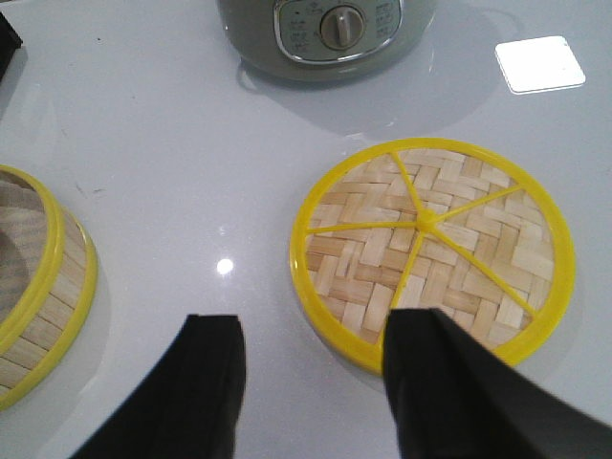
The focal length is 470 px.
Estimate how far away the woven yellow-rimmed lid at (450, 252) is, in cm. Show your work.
True span: about 21.8 cm
Endpoints: (290, 263), (572, 245)
Span in pixels = sqrt((572 - 290)^2 + (263 - 245)^2) = 283 px
Distance from the camera = focal length * true span / span in pixels = 470 * 21.8 / 283 = 36.2 cm
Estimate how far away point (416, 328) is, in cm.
9.9
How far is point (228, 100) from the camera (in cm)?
53.5
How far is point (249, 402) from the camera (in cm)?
35.0
